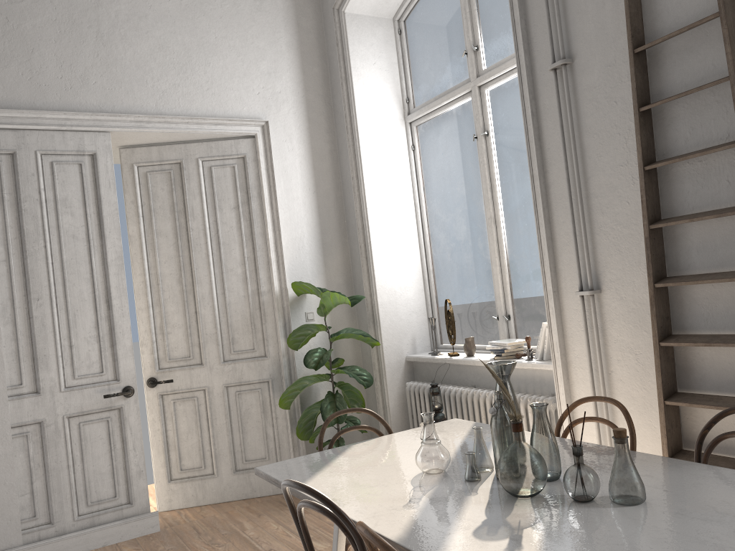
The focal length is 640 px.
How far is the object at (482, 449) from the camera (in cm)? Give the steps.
Endpoints: (475, 423), (490, 472)
True span ≈ 18.7 cm
Apparent span = √((490 - 475)² + (472 - 423)²) = 51 px
Depth = focal length × true span / apparent span = 640 × 18.7 / 51 = 234.7 cm
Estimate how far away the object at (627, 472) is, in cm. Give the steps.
Endpoints: (616, 428), (629, 505)
True span ≈ 23.1 cm
Apparent span = √((629 - 616)² + (505 - 428)²) = 78 px
Depth = focal length × true span / apparent span = 640 × 23.1 / 78 = 189.5 cm
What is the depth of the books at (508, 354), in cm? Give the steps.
Endpoints: (494, 353), (525, 354)
True span ≈ 20.7 cm
Apparent span = √((525 - 494)² + (354 - 353)²) = 31 px
Depth = focal length × true span / apparent span = 640 × 20.7 / 31 = 427.4 cm
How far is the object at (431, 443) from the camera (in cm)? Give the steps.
Endpoints: (433, 412), (433, 474)
True span ≈ 23.3 cm
Apparent span = 474 - 412 = 62 px
Depth = focal length × true span / apparent span = 640 × 23.3 / 62 = 240.5 cm
